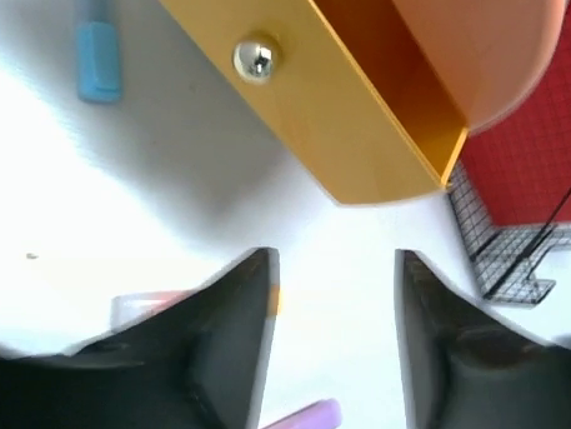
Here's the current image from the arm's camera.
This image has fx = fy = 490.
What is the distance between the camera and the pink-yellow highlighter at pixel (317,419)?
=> Approximately 38.2 centimetres.
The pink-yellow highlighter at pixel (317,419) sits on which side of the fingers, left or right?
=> Left.
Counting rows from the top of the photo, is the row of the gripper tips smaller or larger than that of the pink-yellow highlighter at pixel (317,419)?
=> Smaller.
